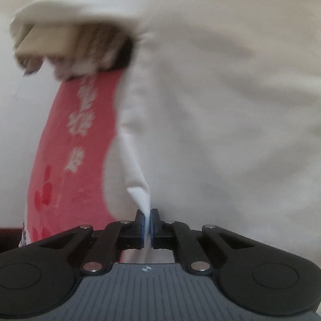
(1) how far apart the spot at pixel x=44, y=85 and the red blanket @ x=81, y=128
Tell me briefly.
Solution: Straight line: 0.924 metres.
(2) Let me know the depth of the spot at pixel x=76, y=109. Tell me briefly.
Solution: Roughly 0.293 metres from the viewpoint.
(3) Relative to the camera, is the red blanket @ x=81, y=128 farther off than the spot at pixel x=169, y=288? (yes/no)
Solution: yes
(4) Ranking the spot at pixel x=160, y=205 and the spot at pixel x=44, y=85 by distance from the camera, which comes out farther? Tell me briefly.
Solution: The spot at pixel x=44, y=85.
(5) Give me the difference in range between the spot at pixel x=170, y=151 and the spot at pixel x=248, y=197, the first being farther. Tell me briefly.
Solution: By about 0.037 metres.
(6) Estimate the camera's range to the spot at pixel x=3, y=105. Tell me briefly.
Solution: Close to 0.708 metres.
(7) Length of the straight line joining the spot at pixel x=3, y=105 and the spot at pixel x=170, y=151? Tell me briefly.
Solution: Somewhere around 1.071 metres.
